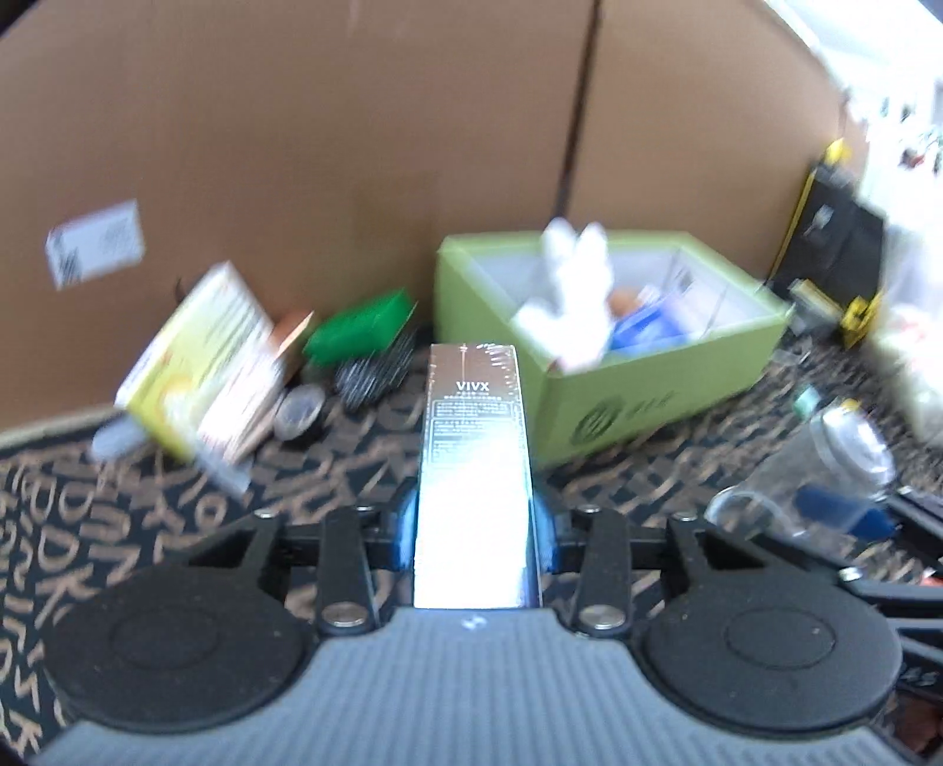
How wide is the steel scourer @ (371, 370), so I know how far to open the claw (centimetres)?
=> 3.1 centimetres
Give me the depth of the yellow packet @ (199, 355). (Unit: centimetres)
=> 24.5 centimetres
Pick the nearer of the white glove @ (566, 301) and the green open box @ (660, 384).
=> The green open box
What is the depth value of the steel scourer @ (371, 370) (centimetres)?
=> 30.1 centimetres
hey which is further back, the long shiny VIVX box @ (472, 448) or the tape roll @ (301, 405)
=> The tape roll
